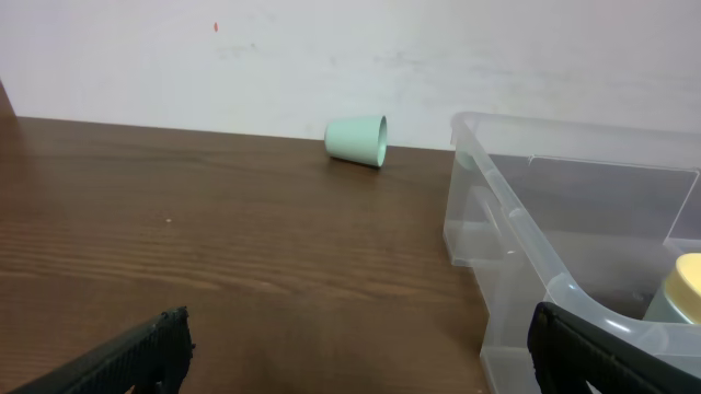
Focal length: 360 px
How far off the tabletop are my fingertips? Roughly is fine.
7 inches
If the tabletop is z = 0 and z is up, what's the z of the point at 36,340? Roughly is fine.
0 inches
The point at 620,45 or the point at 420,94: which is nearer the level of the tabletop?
The point at 420,94
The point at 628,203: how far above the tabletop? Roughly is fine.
2 inches
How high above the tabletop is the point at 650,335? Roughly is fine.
5 inches
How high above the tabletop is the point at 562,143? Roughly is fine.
5 inches
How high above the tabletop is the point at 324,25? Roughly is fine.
7 inches
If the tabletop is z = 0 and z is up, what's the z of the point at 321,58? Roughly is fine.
5 inches
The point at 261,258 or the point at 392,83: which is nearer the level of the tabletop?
The point at 261,258
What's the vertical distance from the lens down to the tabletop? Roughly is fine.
10 inches
